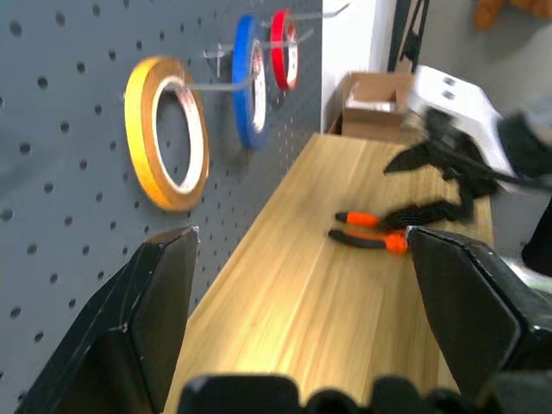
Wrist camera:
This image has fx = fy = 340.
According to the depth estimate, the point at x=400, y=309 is 13.5 in from the camera.
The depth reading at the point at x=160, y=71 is 8.6 in.
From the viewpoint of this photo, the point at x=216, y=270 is 14.7 in away.
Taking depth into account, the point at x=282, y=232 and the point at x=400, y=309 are 6.5 in apart.
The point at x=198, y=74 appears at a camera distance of 10.8 in.
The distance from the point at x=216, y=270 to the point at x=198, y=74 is 8.0 in.
